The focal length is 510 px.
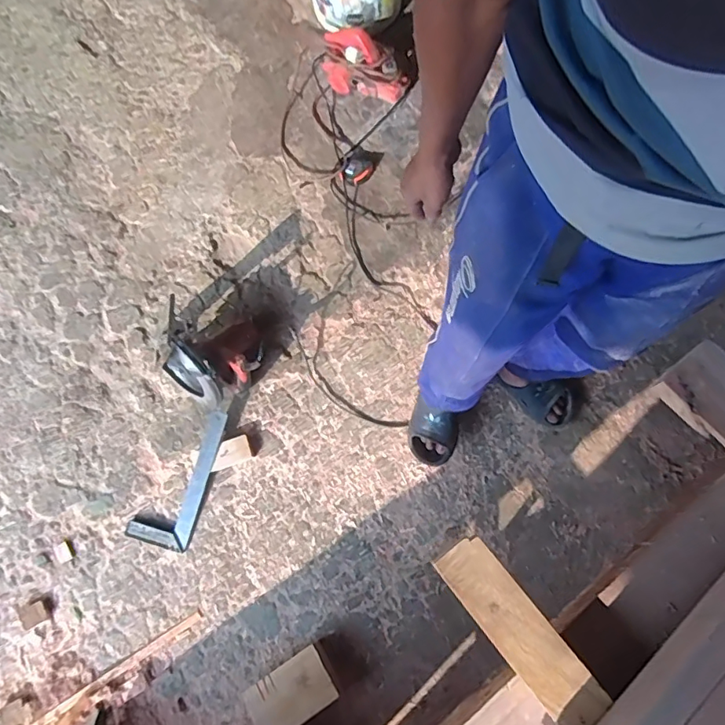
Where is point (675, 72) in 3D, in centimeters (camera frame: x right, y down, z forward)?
(16.7, -15.4, 26.9)

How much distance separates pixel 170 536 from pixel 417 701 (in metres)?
0.693

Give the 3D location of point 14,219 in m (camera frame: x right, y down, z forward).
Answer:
(-0.977, -0.399, 1.509)

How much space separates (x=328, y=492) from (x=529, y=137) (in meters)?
0.993

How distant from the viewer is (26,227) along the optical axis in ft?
4.908

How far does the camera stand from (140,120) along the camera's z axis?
1.556 metres

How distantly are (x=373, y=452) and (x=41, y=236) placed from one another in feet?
3.641

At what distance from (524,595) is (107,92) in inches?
69.29

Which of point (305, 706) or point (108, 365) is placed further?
point (108, 365)

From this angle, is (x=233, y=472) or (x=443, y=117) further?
(x=233, y=472)

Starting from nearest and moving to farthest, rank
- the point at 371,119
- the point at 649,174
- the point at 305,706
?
the point at 649,174, the point at 305,706, the point at 371,119

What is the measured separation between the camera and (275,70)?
60.78 inches

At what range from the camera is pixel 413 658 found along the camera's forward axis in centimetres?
111.3

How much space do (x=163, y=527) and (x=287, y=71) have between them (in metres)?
1.316

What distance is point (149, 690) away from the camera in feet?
3.806

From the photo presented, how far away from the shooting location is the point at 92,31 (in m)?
1.646

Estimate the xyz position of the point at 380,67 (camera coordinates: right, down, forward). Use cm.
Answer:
(5.3, -81.1, 143.7)

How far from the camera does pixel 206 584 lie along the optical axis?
4.003ft

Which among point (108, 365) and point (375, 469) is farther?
point (108, 365)

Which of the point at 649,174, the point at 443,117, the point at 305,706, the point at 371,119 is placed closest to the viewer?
the point at 649,174

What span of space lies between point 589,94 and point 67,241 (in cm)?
149.0

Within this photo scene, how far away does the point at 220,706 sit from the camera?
114.2cm

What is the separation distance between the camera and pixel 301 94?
1.532 m
